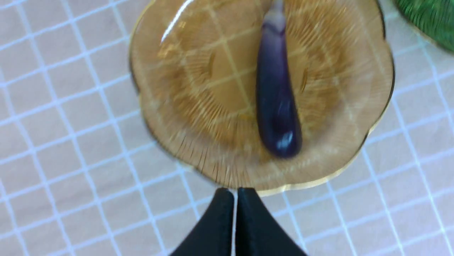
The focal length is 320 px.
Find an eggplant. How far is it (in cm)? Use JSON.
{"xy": [276, 103], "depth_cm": 30.1}
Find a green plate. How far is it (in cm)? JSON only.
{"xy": [429, 17], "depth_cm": 33.1}
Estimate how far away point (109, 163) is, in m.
0.347
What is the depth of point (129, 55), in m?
0.316
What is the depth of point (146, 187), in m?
0.347
